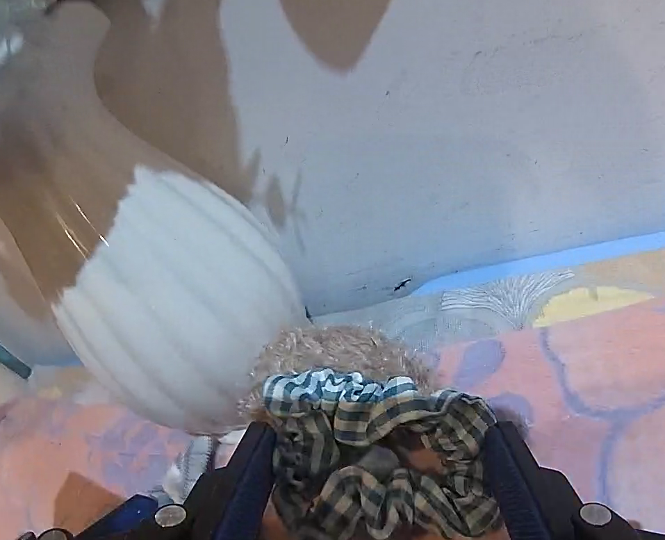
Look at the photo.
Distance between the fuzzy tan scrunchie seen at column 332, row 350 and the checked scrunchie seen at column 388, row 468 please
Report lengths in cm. 4
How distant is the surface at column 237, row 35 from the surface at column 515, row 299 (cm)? 14
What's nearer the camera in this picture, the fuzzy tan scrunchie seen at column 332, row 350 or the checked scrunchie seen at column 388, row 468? checked scrunchie
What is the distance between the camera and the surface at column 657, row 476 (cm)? 8
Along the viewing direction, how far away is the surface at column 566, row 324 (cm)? 13
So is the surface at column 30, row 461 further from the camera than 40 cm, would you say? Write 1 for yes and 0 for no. 0
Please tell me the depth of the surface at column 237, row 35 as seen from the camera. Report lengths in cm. 13
